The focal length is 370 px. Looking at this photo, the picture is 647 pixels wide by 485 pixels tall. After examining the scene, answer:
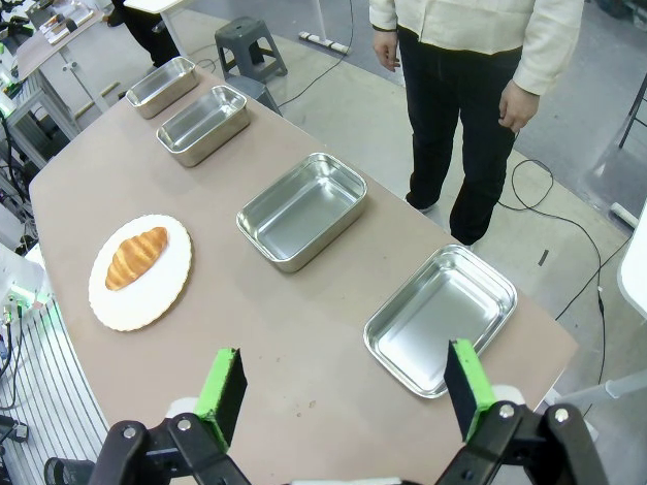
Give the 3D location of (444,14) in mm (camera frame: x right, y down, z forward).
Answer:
(252, -480, 653)

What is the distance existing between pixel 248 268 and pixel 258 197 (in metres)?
0.112

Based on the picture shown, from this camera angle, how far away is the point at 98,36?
3517 mm

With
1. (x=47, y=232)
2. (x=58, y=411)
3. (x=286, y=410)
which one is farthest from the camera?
(x=47, y=232)

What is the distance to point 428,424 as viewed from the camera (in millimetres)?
413

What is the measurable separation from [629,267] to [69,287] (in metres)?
1.020

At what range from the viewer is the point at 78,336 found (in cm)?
56.2

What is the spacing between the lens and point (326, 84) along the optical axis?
7.456 ft

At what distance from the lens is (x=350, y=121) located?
2.043 meters

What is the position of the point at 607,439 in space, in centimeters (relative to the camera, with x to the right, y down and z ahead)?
(107.6, 73.6, 96.4)

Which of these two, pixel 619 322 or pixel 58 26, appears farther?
pixel 58 26

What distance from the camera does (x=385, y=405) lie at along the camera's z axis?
0.436 m

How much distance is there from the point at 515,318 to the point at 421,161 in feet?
3.253

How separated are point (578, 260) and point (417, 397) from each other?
135.9 centimetres

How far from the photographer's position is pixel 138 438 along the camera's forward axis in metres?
0.082

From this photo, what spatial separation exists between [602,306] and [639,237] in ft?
3.342

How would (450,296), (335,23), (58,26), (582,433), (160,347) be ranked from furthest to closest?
(335,23) → (58,26) → (160,347) → (450,296) → (582,433)

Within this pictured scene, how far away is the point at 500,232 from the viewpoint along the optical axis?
148.7cm

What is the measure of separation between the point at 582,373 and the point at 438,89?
116.8 centimetres

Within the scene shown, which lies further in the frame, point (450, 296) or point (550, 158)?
point (550, 158)

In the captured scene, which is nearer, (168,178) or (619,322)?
(168,178)

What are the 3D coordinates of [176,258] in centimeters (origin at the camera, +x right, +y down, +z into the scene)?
(-24.5, 2.6, 58.9)

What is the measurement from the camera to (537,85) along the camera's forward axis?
1.978 feet
